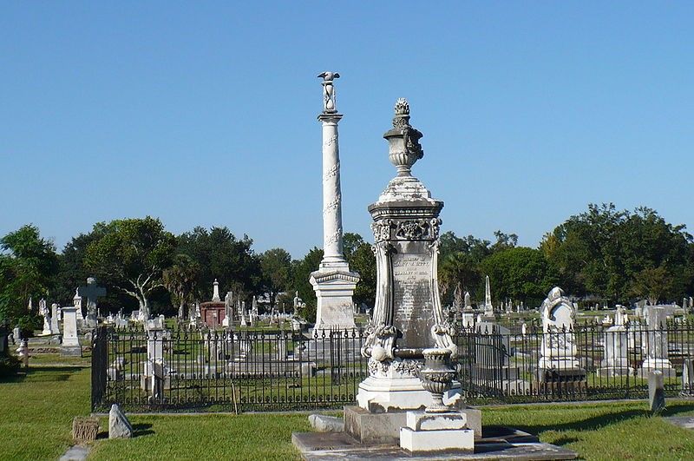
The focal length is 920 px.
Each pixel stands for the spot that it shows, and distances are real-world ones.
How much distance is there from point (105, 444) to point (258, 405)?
15.0 ft

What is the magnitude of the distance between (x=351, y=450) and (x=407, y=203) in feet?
11.4

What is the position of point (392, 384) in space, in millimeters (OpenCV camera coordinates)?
(616, 2075, 12375)

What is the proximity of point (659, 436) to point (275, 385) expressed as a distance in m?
10.7

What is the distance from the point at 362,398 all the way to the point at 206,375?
12.2 m

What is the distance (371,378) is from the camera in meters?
12.7

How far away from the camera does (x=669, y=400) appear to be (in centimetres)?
1755

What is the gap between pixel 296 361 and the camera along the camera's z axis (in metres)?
26.0

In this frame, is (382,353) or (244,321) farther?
(244,321)

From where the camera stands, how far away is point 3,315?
30.4 metres

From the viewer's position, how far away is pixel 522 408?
16.8 metres

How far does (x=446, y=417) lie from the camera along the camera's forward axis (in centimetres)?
1099

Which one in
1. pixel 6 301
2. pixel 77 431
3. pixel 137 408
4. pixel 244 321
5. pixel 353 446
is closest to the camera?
pixel 353 446

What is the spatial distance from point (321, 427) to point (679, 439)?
5121 mm

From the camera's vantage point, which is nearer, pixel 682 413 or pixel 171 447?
pixel 171 447

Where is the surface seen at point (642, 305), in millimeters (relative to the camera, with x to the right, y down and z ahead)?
(21433, 5413, 66438)

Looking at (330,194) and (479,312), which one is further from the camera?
(479,312)

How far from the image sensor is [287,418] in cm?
1581

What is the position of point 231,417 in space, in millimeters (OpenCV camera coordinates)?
(-2051, 3304, 16219)

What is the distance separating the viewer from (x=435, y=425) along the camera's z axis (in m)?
10.9

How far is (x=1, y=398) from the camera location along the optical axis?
20156 millimetres

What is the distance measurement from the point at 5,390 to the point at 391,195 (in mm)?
13230

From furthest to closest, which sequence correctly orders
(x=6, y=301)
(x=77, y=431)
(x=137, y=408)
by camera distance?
(x=6, y=301), (x=137, y=408), (x=77, y=431)
